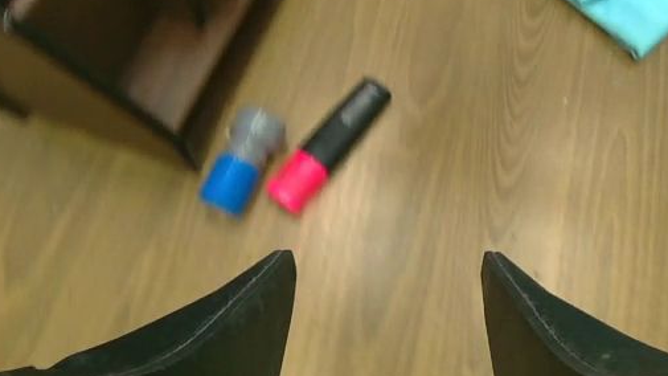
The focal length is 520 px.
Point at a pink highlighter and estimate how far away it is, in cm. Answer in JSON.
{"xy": [310, 166], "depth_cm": 32.5}
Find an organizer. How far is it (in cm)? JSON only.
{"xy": [110, 43], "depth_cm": 28.0}
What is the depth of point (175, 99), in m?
0.30
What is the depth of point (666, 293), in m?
0.33
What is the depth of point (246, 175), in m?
0.32
